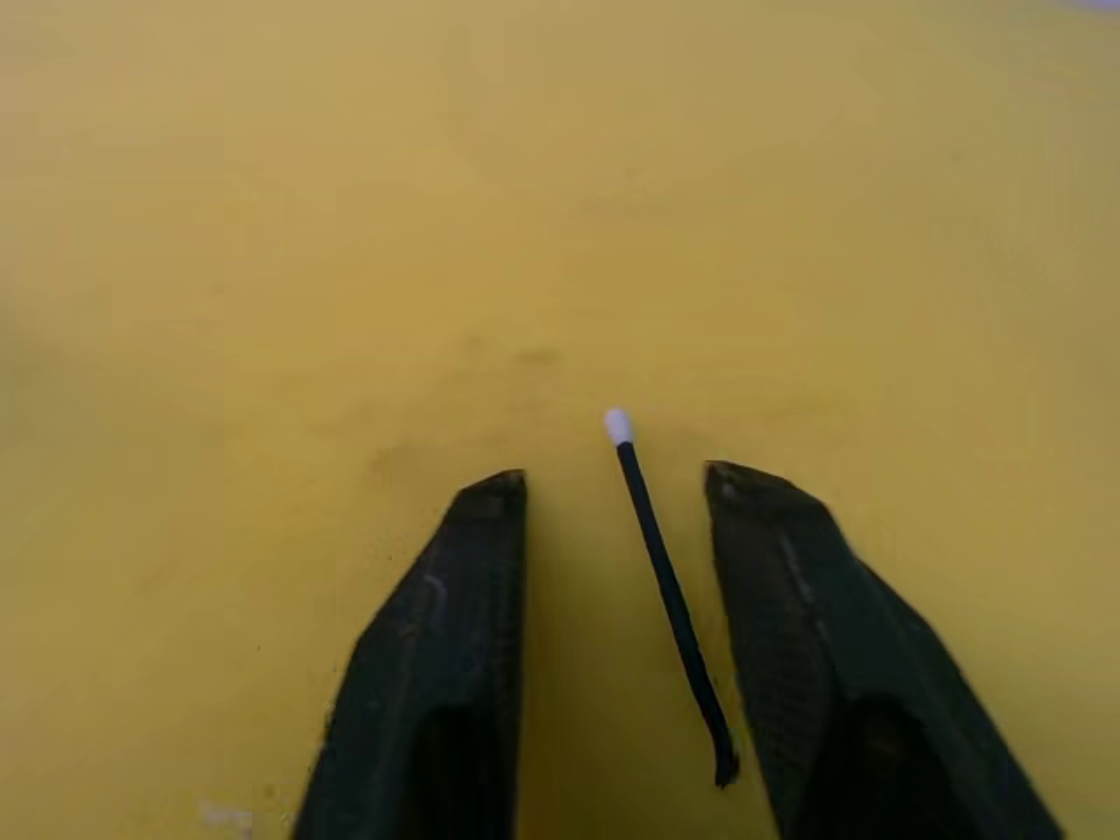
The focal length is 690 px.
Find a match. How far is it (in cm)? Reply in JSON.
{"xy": [665, 587], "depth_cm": 9.7}
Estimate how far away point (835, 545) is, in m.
0.072
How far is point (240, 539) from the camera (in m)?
0.097
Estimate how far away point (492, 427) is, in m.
0.113
